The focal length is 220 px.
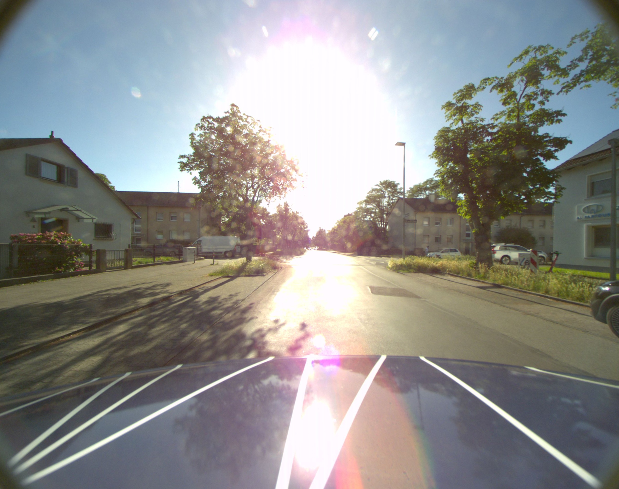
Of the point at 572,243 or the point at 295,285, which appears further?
the point at 572,243

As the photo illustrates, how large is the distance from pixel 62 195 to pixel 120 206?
310cm

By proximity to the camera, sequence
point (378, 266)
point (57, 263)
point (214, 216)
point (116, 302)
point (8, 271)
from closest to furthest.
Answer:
point (116, 302), point (8, 271), point (57, 263), point (378, 266), point (214, 216)

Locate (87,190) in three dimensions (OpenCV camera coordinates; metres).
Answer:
(-11.87, -2.98, 11.53)

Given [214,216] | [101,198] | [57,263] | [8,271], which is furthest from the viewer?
[214,216]

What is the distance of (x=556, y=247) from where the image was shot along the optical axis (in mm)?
13652

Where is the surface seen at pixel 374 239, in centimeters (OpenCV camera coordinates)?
(1131, -133, 3846)

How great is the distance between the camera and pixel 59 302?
5.69m

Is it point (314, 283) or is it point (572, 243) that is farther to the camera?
point (572, 243)

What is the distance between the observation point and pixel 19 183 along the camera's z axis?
889 centimetres

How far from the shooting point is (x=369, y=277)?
36.5 ft

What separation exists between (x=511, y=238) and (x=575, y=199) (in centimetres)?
2252

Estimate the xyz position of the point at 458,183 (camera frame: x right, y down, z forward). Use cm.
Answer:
(670, -285, 985)

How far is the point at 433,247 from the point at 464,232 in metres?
5.56

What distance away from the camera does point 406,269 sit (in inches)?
512

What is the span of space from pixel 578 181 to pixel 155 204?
43796 mm

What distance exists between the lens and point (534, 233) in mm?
35950

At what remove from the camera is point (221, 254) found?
2491 centimetres

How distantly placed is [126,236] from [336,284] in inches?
555

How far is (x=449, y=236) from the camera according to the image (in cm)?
3502

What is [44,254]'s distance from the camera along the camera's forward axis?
7.93 metres

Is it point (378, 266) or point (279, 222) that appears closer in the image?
point (378, 266)

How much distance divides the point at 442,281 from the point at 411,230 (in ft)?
89.8
